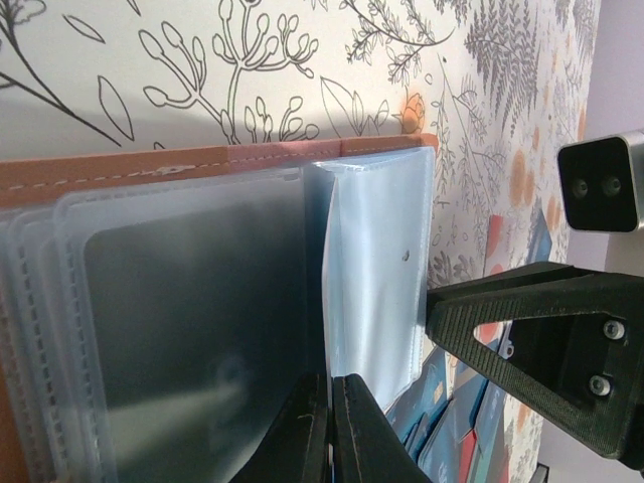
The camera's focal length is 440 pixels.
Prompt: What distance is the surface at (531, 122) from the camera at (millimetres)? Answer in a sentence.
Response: Seen from the camera, the surface at (531, 122) lies at a depth of 323 mm.

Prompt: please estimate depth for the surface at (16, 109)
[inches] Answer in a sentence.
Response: Seen from the camera, the surface at (16, 109) lies at a depth of 2.6 in.

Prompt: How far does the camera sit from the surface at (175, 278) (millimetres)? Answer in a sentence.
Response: The depth of the surface at (175, 278) is 83 mm.

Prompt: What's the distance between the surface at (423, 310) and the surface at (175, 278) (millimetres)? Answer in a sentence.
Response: The Euclidean distance from the surface at (423, 310) to the surface at (175, 278) measures 109 mm.

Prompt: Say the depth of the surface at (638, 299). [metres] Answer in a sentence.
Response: In this image, the depth of the surface at (638, 299) is roughly 0.154 m.

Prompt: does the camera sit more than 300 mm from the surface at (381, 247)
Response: no

